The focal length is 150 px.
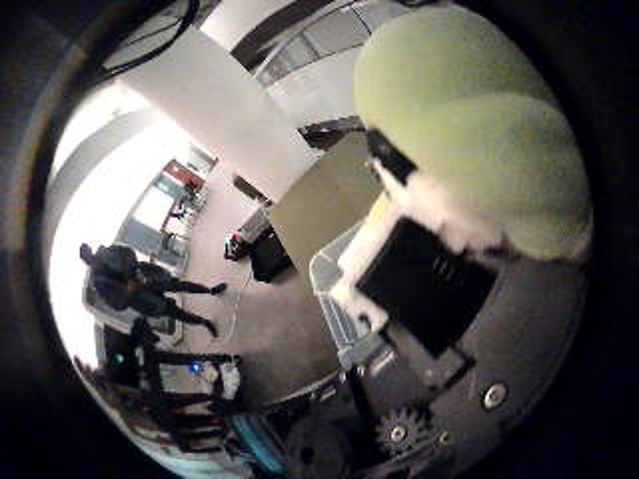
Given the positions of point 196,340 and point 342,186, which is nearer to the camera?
point 342,186

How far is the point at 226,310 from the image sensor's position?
5.132ft

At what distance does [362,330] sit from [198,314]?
2.795m

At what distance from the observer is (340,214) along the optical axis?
0.623 metres

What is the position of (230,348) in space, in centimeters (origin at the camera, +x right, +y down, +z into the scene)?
(-96.3, 125.6, 126.9)

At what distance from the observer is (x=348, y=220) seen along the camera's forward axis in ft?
1.927

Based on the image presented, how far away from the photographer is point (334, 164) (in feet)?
2.637

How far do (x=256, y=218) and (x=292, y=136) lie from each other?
1048 millimetres

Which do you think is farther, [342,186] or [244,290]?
[244,290]

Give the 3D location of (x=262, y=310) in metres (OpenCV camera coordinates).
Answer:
(-0.521, 0.715, 1.303)

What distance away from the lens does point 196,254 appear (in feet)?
9.996

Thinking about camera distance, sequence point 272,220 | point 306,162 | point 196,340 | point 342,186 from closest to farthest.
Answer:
point 342,186 < point 272,220 < point 306,162 < point 196,340

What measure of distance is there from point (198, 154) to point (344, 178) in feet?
24.182

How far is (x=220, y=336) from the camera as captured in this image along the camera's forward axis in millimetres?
1420

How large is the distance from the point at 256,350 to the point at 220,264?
59.98 inches

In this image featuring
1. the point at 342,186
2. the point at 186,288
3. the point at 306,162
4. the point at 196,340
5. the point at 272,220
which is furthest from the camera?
the point at 196,340

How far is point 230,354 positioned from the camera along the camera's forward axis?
4.027 feet

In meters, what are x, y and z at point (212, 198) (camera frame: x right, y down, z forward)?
(-3.622, -1.289, 4.495)

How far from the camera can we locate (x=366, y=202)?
0.580 metres

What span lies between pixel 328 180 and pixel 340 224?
296mm

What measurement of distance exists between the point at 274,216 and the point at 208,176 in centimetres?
675.5

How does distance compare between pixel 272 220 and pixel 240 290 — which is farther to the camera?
pixel 240 290

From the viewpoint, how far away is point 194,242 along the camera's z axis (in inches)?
141.36
